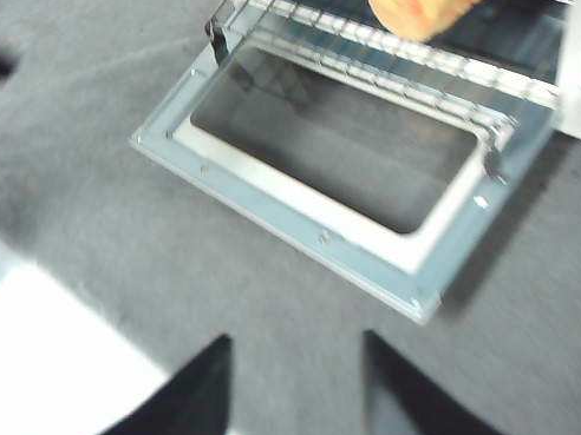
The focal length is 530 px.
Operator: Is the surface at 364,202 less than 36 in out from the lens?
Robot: yes
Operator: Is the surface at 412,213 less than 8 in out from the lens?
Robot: no
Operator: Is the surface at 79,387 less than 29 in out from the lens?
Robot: yes
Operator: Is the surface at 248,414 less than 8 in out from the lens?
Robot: no
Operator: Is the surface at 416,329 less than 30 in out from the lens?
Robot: yes
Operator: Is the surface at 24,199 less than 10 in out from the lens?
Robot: no
